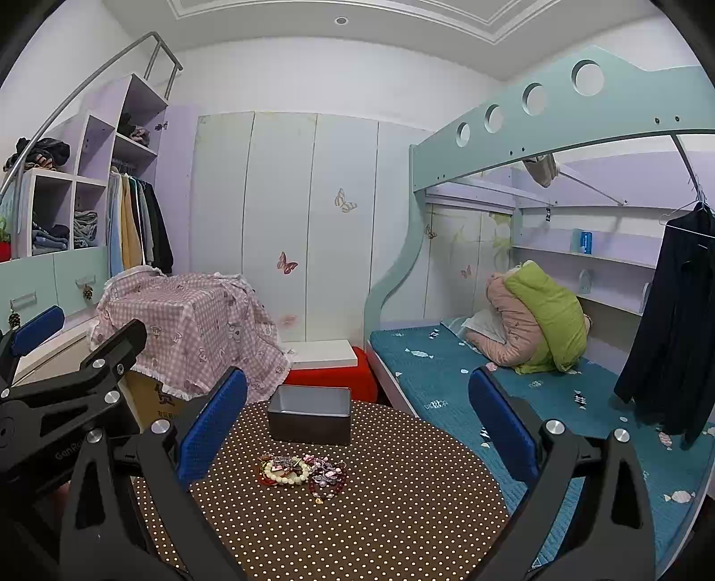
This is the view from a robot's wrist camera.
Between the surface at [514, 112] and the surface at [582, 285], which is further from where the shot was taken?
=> surface at [582, 285]
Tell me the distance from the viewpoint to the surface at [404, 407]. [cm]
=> 110.1
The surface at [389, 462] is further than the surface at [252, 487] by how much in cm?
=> 7.7
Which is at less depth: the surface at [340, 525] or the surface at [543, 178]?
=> surface at [340, 525]
